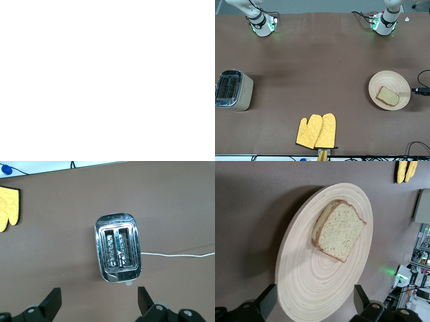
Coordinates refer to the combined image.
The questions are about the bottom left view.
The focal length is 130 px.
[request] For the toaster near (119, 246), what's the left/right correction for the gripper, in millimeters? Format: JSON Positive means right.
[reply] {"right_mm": 54}
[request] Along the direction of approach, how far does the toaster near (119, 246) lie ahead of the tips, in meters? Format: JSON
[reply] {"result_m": 0.302}
